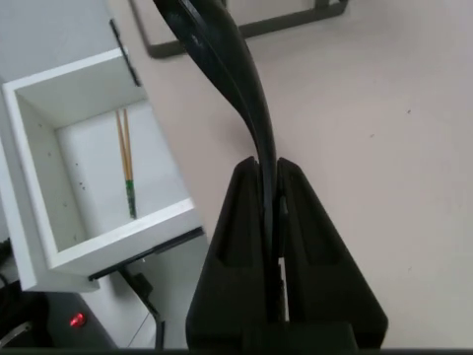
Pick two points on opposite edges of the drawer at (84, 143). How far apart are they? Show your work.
Real size ≈ 34.4 cm
Edges: (66, 65), (113, 264)
Size in the image = √((113 − 66)² + (264 − 65)²) = 204 px
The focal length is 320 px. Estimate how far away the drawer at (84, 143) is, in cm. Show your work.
Depth = focal length × real size ÷ size in the image = 320 × 34.4 ÷ 204 = 54.0 cm
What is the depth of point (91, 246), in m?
0.438
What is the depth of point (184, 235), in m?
0.580
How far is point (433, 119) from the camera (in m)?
0.213
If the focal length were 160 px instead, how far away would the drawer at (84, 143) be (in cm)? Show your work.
Depth = focal length × real size ÷ size in the image = 160 × 34.4 ÷ 204 = 27.0 cm
